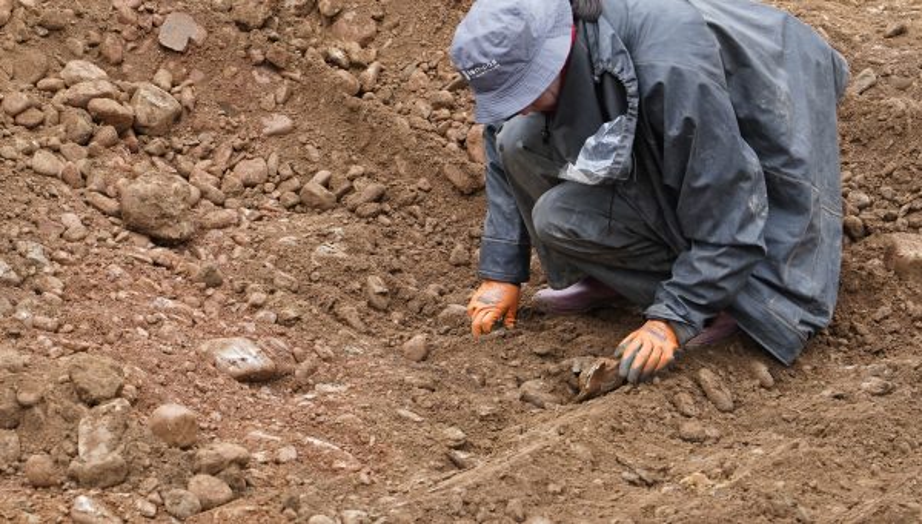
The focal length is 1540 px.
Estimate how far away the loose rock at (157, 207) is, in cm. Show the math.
Endpoints: (118, 201), (197, 201)
Real span ≈ 23.7 cm
Apparent span = 197 - 118 = 79 px
Distance = focal length × real span / apparent span = 1540 × 23.7 / 79 = 462.0 cm
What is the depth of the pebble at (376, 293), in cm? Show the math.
Endpoints: (373, 275), (380, 310)
Real span ≈ 11.0 cm
Apparent span = √((380 - 373)² + (310 - 275)²) = 36 px
Distance = focal length × real span / apparent span = 1540 × 11.0 / 36 = 470.6 cm
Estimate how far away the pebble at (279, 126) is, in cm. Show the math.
Endpoints: (261, 126), (294, 122)
Real span ≈ 11.3 cm
Apparent span = √((294 - 261)² + (126 - 122)²) = 33 px
Distance = focal length × real span / apparent span = 1540 × 11.3 / 33 = 527.3 cm
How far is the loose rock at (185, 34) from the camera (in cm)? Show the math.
Endpoints: (157, 33), (207, 33)
Real span ≈ 17.6 cm
Apparent span = 207 - 157 = 50 px
Distance = focal length × real span / apparent span = 1540 × 17.6 / 50 = 542.1 cm
